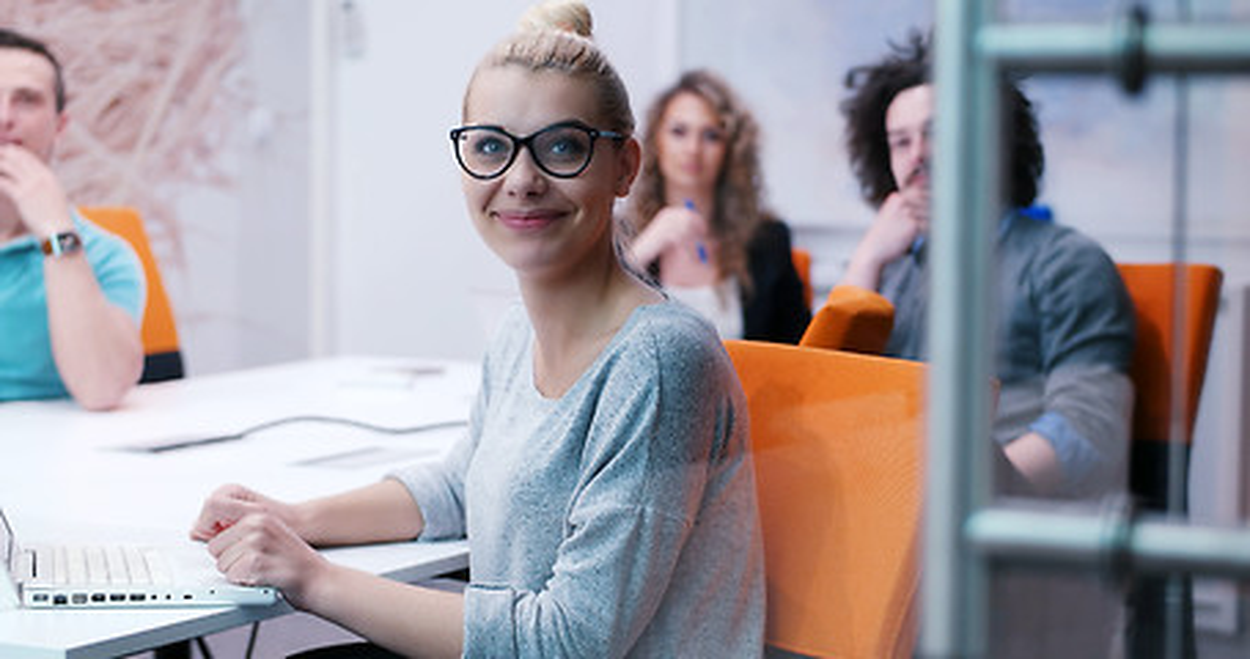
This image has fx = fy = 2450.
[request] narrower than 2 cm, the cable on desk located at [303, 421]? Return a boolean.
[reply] true
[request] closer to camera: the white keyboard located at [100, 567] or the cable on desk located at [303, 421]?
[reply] white keyboard
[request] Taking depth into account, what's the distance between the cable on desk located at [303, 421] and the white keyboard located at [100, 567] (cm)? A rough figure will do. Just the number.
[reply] 119
